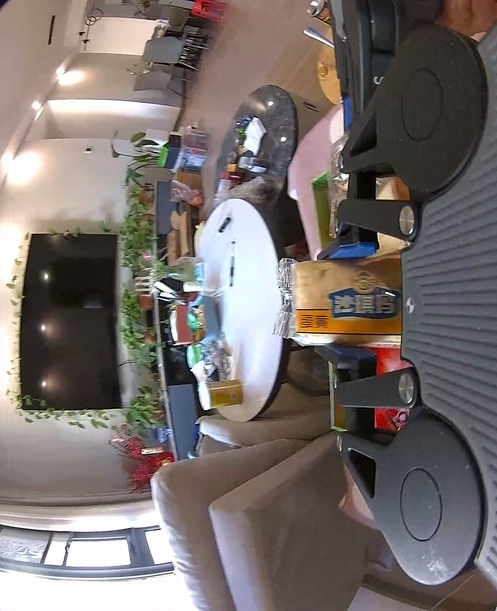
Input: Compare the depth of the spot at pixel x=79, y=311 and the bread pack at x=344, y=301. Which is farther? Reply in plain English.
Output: The spot at pixel x=79, y=311 is further.
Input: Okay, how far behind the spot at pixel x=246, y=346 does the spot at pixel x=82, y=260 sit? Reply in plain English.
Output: Roughly 1.4 metres farther from the camera.
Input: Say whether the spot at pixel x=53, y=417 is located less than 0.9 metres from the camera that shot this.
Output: no
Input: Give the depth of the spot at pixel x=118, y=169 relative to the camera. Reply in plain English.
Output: Approximately 2.7 metres.
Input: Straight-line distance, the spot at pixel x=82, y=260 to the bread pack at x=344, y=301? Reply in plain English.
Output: About 2.7 metres.
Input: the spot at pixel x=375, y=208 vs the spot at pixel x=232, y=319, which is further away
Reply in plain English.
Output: Looks like the spot at pixel x=232, y=319.
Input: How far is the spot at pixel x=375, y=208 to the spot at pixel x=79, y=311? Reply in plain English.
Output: About 2.5 metres apart.
